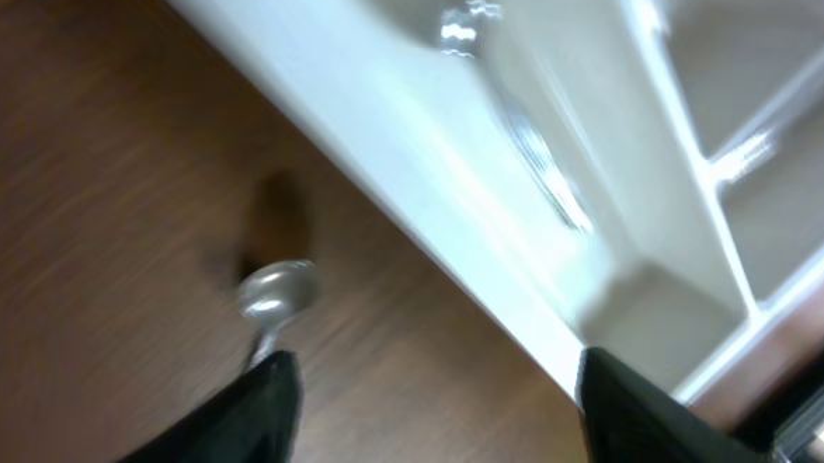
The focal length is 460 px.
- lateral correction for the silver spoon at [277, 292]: Left.
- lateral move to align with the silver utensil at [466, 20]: Right by 1 centimeter.
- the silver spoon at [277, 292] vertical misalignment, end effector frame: Move 3 centimeters down.
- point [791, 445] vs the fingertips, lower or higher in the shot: Lower.
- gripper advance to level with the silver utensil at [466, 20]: 11 centimeters.
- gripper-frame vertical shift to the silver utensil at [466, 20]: Up by 6 centimeters.
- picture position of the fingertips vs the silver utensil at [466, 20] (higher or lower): Lower.
